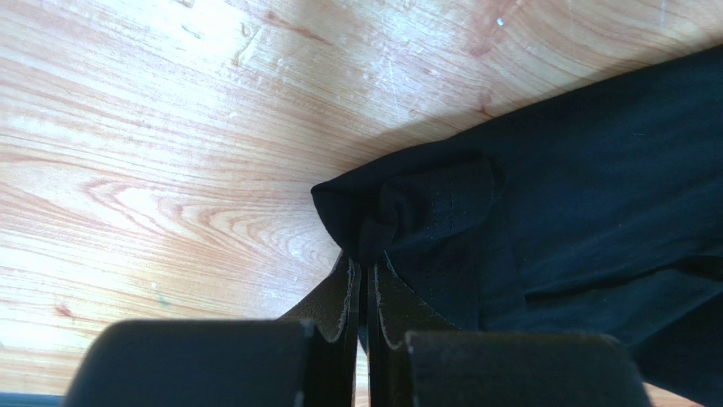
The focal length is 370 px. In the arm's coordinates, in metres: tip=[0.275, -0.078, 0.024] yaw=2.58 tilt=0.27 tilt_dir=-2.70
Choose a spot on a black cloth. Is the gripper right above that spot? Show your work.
Black cloth: at (406, 204)
Where the gripper would land: (360, 230)
Error right in the picture ≈ 0.016 m
Error up in the picture ≈ 0.023 m
Picture right, in the arm's axes = (cos(yaw), sin(yaw)) = (cos(2.58), sin(2.58)) = (-0.846, 0.533)
Picture up, in the arm's axes = (-sin(yaw), cos(yaw)) = (-0.533, -0.846)
Move = error right × picture right + error up × picture up = 0.016 × (-0.846, 0.533) + 0.023 × (-0.533, -0.846) = (-0.026, -0.011) m
Goal = tip + move = (0.275, -0.078) + (-0.026, -0.011) = (0.249, -0.089) m
Distance to move = √((-0.026)² + (-0.011)²) = 0.028 m
Lined up (within 0.02 m)? 0.028 ≥ 0.02, so no
